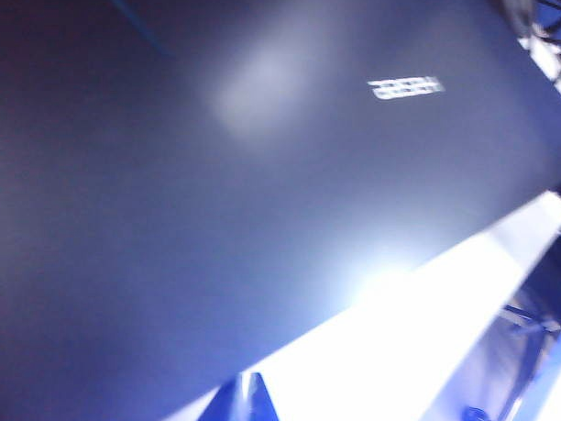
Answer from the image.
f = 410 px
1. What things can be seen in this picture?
A large dark panel-like surface with white markings, a bright white diagonal strip, a dark blue pointed shape at the bottom edge, and blurry clutter on the right.
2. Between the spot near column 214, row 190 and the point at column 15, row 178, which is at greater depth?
spot near column 214, row 190
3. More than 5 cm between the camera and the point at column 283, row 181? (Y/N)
Y.
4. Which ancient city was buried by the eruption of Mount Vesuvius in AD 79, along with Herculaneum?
Pompeii
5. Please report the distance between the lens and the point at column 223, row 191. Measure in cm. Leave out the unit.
11.6
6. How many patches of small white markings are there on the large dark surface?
Just one
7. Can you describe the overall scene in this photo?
A large, smooth dark surface fills most of the view, with soft glare and a small patch of white markings on it. A bright white strip runs diagonally along its lower right side, and blurry, cluttered shapes show at the right edge. The whole picture is blurred and has a bluish tint.
